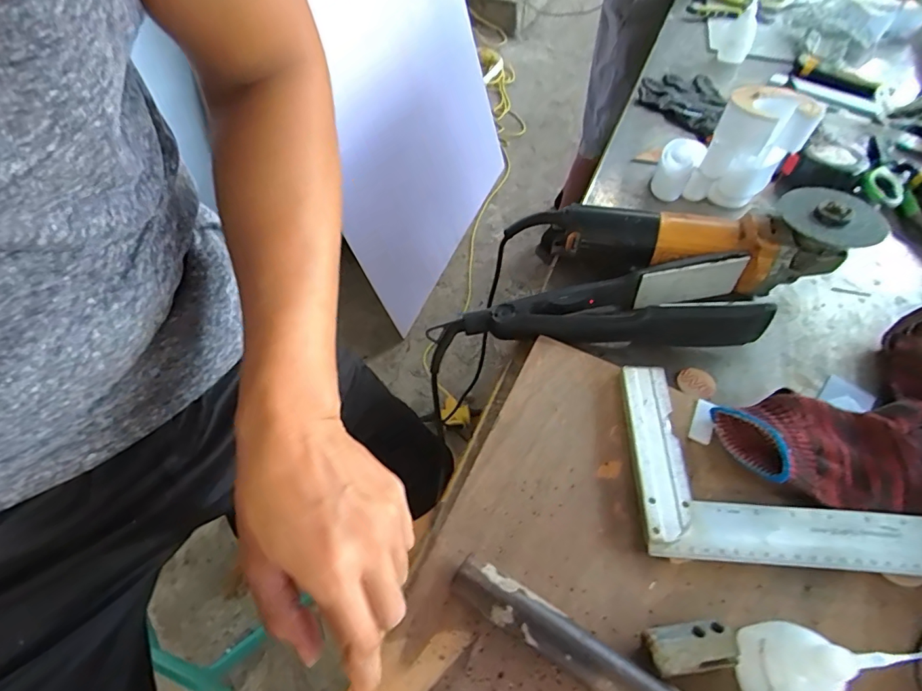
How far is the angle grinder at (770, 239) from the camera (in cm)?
48.5
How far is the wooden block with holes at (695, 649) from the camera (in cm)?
29.4
